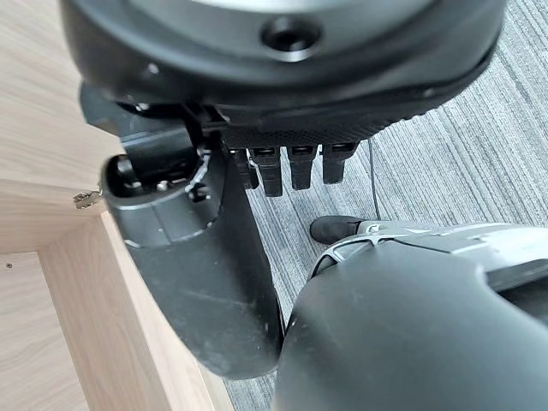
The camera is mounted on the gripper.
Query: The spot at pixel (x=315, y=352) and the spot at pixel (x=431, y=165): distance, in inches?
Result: 24.1 inches.
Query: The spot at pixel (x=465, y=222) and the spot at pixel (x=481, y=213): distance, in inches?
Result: 1.5 inches.
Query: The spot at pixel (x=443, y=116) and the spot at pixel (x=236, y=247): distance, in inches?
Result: 26.6 inches.
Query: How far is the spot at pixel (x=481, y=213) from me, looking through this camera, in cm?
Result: 55.4 centimeters.
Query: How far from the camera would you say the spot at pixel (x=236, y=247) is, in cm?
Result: 7.2 centimeters.
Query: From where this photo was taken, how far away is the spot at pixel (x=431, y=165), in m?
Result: 0.572 meters.
